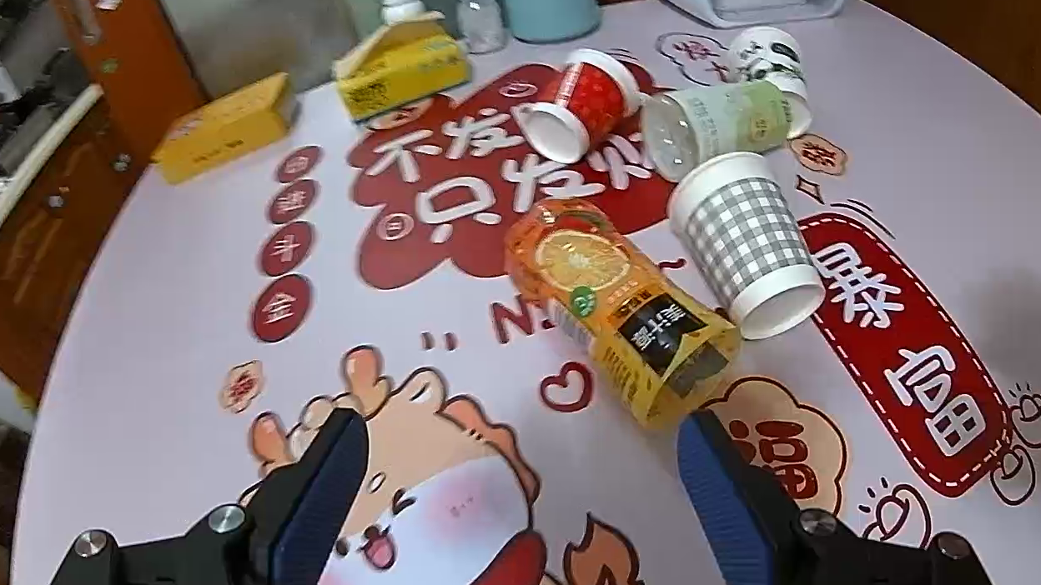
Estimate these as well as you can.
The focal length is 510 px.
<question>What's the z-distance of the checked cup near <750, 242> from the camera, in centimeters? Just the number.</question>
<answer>23.9</answer>
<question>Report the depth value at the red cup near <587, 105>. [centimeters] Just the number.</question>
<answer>36.4</answer>
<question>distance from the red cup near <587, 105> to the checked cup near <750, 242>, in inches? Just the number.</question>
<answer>7.1</answer>
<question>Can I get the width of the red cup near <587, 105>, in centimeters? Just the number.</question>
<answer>5.6</answer>
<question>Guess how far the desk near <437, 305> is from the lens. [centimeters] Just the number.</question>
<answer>32.4</answer>
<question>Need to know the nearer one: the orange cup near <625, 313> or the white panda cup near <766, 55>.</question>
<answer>orange cup</answer>
